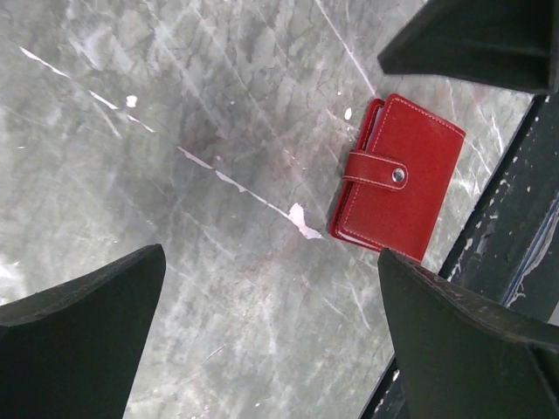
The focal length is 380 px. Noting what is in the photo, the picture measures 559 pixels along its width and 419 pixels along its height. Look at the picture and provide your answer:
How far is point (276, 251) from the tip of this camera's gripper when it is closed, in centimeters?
11.1

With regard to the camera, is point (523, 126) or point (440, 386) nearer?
point (440, 386)

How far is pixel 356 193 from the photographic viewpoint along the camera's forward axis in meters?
0.26

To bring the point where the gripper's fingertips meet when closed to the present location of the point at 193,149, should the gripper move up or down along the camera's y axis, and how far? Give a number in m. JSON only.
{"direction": "up", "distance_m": 0.056}

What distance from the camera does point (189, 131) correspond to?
0.779ft

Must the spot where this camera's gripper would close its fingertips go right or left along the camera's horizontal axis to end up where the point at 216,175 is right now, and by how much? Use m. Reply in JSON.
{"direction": "left", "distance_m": 0.037}

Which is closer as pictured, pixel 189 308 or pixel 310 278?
pixel 189 308

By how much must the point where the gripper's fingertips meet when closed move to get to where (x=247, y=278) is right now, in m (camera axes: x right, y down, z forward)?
(-0.018, 0.028, 0.106)

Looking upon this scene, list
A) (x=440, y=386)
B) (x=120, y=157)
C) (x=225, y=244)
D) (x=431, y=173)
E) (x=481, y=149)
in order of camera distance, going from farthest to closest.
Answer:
(x=481, y=149) > (x=431, y=173) > (x=225, y=244) > (x=120, y=157) > (x=440, y=386)

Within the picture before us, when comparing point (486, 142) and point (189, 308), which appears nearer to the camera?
point (189, 308)

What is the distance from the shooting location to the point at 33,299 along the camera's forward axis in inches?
3.56

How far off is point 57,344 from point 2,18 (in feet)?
0.69

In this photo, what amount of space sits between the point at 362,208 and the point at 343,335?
9.8cm

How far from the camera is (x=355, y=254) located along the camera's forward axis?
0.28 metres

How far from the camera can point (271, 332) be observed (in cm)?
26.3

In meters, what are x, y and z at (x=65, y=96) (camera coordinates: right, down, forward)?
(-0.123, -0.065, 0.217)

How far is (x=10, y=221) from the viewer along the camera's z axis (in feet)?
0.70

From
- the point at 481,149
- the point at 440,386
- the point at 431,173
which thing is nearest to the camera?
the point at 440,386

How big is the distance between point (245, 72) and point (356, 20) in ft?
0.29

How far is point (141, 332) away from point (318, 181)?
16.7 cm

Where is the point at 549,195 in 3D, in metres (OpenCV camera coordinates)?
(0.238, -0.012, 0.325)

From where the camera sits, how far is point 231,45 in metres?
0.24

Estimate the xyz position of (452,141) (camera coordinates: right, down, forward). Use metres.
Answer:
(0.127, -0.050, 0.274)

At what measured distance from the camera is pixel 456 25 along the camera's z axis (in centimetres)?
15.8

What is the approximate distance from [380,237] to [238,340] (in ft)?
0.40

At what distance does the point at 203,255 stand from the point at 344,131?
0.13m

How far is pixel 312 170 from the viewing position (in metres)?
0.26
